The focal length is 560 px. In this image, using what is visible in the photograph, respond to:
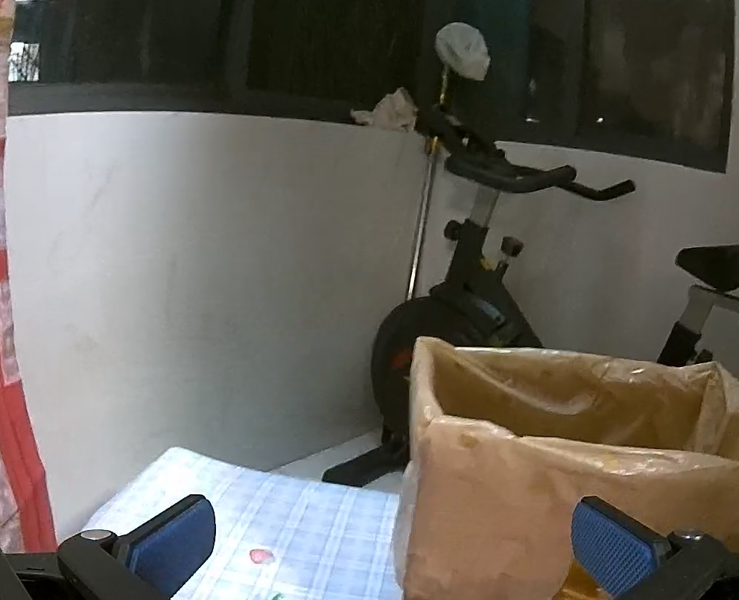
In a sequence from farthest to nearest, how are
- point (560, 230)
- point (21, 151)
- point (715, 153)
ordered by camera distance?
point (560, 230) > point (715, 153) > point (21, 151)

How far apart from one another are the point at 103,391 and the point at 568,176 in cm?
108.6

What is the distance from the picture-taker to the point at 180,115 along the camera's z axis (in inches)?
46.69

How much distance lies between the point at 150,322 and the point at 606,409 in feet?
3.398

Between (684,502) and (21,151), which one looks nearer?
(684,502)

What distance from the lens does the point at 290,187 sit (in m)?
1.447

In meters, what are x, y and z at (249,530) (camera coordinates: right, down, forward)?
(-0.132, 0.245, 0.555)

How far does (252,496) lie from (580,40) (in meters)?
1.577

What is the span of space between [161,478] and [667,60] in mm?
1537

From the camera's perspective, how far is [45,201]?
99.3 cm

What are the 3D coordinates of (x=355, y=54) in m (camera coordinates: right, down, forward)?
(-0.051, -0.787, 1.661)

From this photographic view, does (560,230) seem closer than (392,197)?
Yes

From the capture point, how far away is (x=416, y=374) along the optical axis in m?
0.411

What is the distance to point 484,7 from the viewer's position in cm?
179.7

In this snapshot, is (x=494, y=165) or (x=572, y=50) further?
(x=572, y=50)

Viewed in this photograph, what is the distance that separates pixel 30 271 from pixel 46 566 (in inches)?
44.10

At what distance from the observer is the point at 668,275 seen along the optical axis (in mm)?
1286

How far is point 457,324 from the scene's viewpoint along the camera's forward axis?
1.423m

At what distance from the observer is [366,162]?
161.6 centimetres

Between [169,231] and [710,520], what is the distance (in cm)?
118.9

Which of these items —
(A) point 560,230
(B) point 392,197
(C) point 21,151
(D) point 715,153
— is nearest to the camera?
(C) point 21,151

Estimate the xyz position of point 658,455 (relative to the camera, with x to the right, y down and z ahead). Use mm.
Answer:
(176, 91, 296)

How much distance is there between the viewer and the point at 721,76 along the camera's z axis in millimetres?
1143
